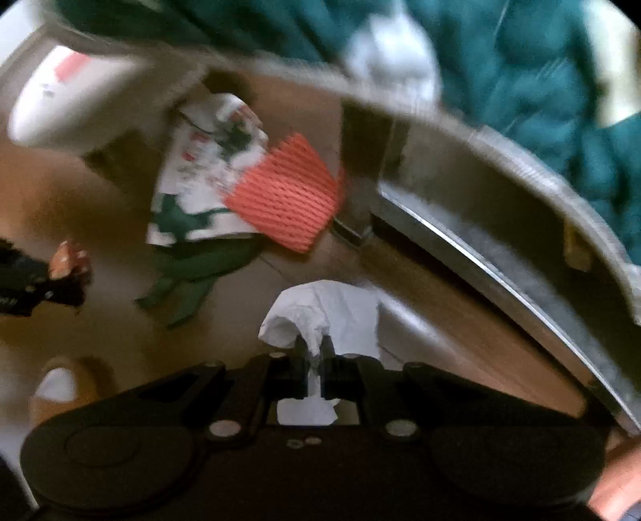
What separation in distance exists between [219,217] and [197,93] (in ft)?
0.615

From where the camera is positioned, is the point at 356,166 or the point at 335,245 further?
the point at 335,245

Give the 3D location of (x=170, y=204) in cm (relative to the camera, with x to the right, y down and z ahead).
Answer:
(-14.6, -6.8, 26.8)

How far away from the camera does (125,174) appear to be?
25.3 cm

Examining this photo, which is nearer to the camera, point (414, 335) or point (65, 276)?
point (65, 276)

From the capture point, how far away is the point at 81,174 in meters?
0.313

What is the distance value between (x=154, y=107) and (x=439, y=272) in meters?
0.301

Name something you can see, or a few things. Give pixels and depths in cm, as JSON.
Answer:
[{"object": "bag", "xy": [196, 176], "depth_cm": 28.1}, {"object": "tissue", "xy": [321, 313], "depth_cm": 13.6}]

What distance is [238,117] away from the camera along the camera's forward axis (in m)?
0.278

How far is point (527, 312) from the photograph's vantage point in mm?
164

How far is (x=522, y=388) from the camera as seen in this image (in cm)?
25.2

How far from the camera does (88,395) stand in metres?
0.227

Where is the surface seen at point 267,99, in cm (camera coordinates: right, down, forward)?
(-6.2, -22.3, 33.3)

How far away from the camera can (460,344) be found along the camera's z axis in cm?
26.4

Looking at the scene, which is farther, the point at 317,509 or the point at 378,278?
the point at 378,278

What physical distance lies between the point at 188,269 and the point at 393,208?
0.650 ft

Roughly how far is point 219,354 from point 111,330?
0.438 ft

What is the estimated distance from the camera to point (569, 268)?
0.519ft
